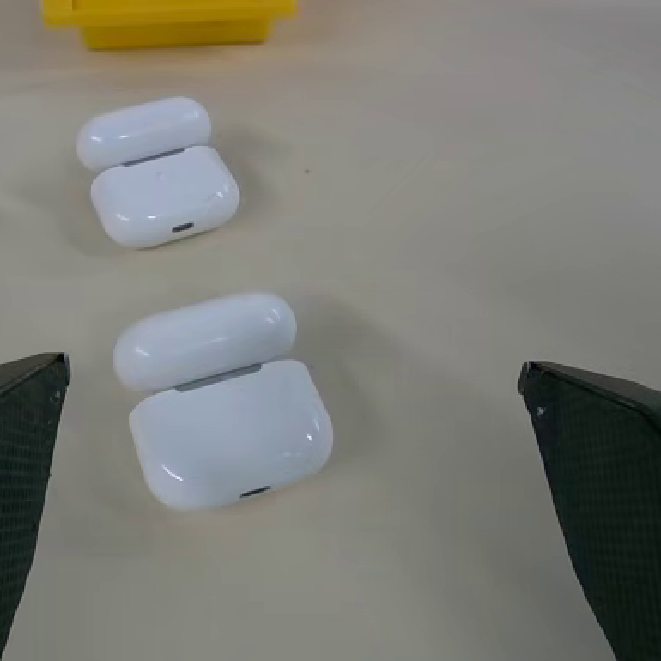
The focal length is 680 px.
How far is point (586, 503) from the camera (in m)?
0.08
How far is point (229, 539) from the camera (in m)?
0.18
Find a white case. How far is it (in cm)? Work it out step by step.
Position in the image: (236, 430)
Edges: (194, 305), (251, 494)
Apparent span = sqrt((251 - 194)**2 + (494 - 305)**2) = 197 px
Real span ~ 5.6 cm
Depth = focal length * real span / apparent span = 680 * 5.6 / 197 = 19.3 cm
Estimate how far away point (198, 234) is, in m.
0.25
